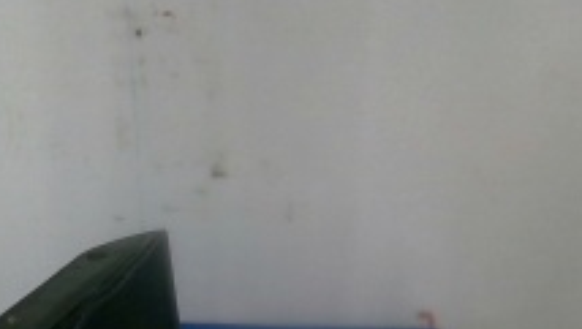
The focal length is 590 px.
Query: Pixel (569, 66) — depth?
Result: 28.2cm.
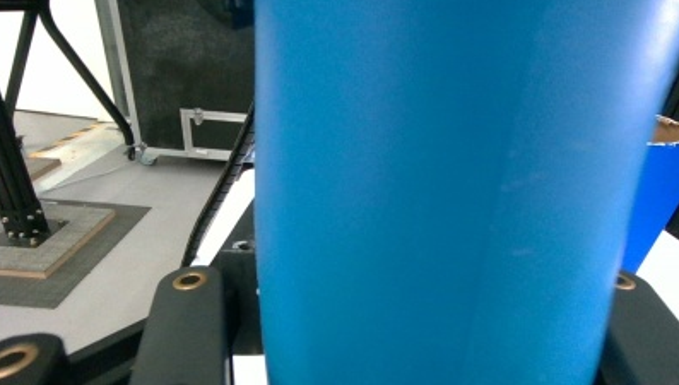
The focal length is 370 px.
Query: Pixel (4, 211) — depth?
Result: 127.6cm.
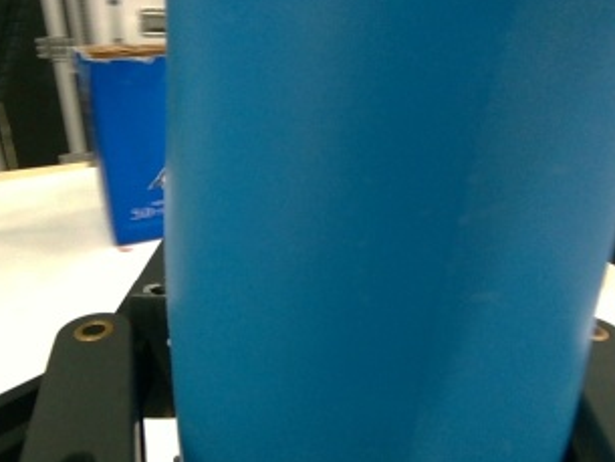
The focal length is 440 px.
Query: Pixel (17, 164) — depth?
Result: 151.5cm.
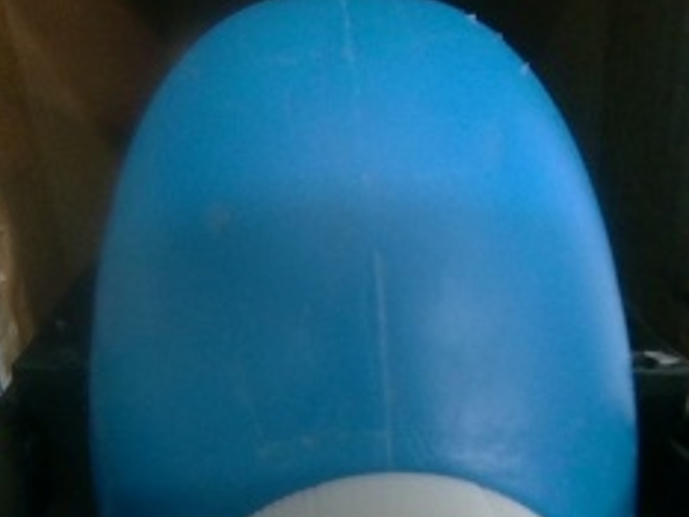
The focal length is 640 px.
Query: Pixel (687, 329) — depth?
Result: 7.6cm.
